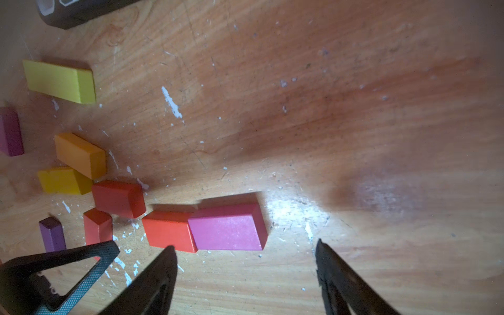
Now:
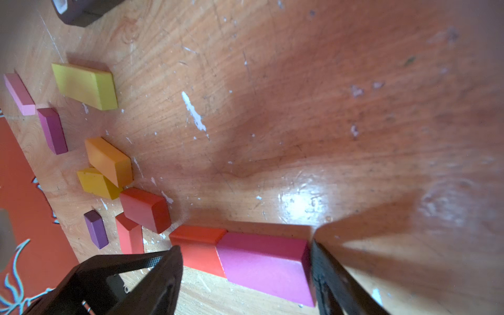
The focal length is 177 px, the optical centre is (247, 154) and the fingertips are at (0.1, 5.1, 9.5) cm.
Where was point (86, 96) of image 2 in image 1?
[62, 91]
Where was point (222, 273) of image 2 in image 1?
[193, 247]
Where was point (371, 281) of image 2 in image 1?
[304, 215]
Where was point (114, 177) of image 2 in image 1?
[87, 169]
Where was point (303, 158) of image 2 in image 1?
[255, 132]
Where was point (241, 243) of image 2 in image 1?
[209, 212]
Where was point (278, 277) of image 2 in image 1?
[239, 233]
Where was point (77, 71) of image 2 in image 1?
[54, 67]
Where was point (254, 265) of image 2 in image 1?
[219, 228]
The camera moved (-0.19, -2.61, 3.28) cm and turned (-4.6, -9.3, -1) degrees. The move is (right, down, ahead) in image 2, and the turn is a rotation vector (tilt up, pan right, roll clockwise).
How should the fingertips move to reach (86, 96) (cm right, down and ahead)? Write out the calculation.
Match in image 1: (62, 91)
Lens distortion: small
Corrected for the turn = (62, 91) rotated by (4.6, 9.3, 1) degrees = (111, 82)
Shift in x = 111 - 86 = 25 px
Pixels from centre = 111 - 247 = -136 px
Depth = (focal length * move right - pixels from centre * move ahead) / shift = (177 * (-0.19) - (-136) * 3.28) / 25 = (-33.63 - (-446.08)) / 25 = 412.45 / 25 = 16.5 cm
Right of the camera: about -15.0 cm
Down from the camera: about -5.0 cm
From the fingertips = (right, down, depth) - fingertips = (-15.0, -5.0, 16.5) - (0.1, 5.1, 9.5) = (-15.1, -10.1, 7.0) cm
Between the fingers? no
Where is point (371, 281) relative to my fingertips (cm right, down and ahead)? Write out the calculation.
Match in image 1: (304, 215)
Lens distortion: small
Corrected for the turn = (304, 215) rotated by (4.6, 9.3, 1) degrees = (335, 204)
Shift in y = 204 - 281 = -77 px
Pixels from centre = 204 - 154 = 50 px
Depth = (focal length * move down - pixels from centre * move ahead) / shift = (177 * (-2.61) - 50 * 3.28) / (-77) = (-461.97 - 164) / (-77) = -625.97 / (-77) = 8.1 cm
Right of the camera: about 5.7 cm
Down from the camera: about 5.5 cm
From the fingertips = (right, down, depth) - fingertips = (5.7, 5.5, 8.1) - (0.1, 5.1, 9.5) = (5.6, 0.4, -1.4) cm
Between the fingers? no
